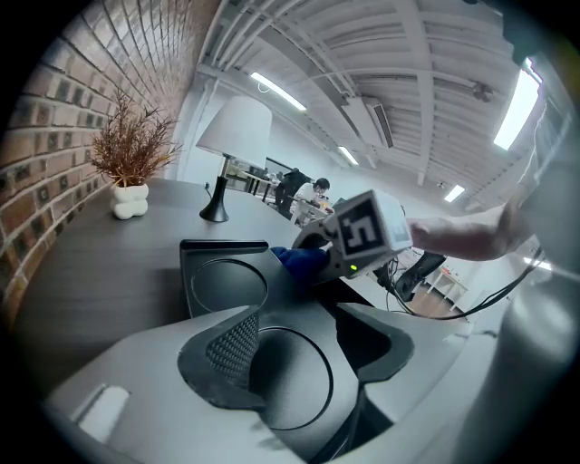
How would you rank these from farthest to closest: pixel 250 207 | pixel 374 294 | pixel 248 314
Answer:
pixel 250 207
pixel 374 294
pixel 248 314

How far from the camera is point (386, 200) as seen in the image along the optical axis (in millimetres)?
129

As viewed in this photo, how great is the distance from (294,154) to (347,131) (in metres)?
1.51

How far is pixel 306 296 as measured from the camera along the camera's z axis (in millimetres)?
169

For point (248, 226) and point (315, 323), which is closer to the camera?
point (315, 323)

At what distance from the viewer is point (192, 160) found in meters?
2.39

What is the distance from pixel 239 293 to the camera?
13.7 centimetres

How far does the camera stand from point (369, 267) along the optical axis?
0.454 ft

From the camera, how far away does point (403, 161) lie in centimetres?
284.8

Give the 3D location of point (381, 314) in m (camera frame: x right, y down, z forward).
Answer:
(0.057, 0.053, 0.073)

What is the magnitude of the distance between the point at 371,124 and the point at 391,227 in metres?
3.08

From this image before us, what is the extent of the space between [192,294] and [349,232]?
0.611 ft

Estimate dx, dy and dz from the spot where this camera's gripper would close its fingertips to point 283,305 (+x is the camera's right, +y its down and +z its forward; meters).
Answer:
(-0.019, 0.028, 0.033)

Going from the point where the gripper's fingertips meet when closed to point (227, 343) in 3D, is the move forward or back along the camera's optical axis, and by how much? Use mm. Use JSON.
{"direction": "back", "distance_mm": 47}

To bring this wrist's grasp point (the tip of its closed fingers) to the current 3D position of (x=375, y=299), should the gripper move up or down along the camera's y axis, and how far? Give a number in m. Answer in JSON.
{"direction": "down", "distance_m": 0.141}

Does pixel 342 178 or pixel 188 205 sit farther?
pixel 342 178

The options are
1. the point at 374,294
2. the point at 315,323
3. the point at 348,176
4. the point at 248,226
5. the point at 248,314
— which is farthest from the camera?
the point at 348,176

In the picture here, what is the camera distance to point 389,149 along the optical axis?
277.4cm

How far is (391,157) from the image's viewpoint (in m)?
3.02

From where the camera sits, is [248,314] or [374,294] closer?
[248,314]

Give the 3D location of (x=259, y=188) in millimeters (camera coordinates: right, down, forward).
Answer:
(-867, -1171, 3365)

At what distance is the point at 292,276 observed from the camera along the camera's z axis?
0.20 metres

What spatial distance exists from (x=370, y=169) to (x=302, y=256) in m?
4.71

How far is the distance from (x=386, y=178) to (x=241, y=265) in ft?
15.42

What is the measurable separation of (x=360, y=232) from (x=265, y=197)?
11.160ft

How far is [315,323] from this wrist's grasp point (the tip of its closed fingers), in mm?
55

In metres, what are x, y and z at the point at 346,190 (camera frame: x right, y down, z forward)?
(1.718, -1.383, 4.149)
